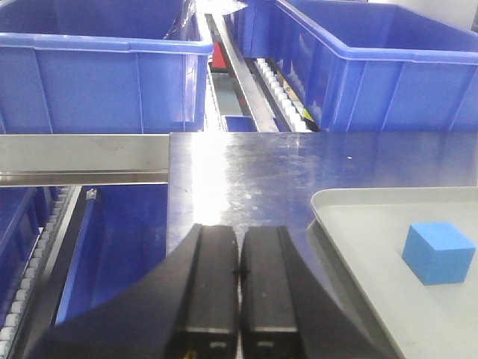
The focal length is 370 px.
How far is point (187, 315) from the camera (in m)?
0.08
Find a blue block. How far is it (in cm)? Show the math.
Position in the image: (438, 253)
Opposite edges: (438, 222), (438, 284)
Size in pixels = 284 - 222 = 62 px
Real size ≈ 5.1 cm
Depth = focal length × real size / size in pixels = 370 × 5.1 / 62 = 30.4 cm
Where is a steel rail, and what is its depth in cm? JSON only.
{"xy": [83, 157], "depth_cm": 60.5}
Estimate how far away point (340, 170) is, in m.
0.50
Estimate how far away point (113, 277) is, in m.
1.04
